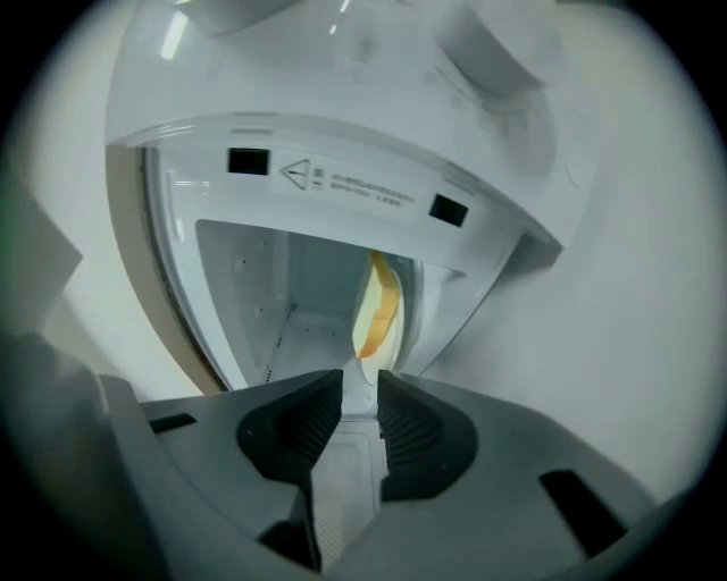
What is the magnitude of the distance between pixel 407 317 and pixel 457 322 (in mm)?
57

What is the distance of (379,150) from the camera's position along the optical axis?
65mm

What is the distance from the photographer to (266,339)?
12.03 inches

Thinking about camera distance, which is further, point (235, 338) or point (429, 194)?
point (235, 338)

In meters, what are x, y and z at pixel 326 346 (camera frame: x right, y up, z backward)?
(-0.088, -0.135, -0.386)

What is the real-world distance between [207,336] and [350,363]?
277 millimetres

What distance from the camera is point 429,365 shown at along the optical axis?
7.87 inches

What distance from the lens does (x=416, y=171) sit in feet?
0.236

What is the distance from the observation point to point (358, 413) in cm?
26.0

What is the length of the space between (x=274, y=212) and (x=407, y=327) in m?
0.163

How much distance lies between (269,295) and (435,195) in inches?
13.39

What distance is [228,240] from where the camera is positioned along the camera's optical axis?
11.5cm

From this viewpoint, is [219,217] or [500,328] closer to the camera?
[219,217]

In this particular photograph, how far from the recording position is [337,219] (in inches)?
3.32

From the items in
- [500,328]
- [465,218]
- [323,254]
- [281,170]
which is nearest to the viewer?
[281,170]

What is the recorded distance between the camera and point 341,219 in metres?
0.084

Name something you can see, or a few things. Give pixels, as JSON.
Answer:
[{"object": "yellow food slice", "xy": [378, 305]}]

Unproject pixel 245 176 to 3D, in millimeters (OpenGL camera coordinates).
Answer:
(-58, 55, -65)
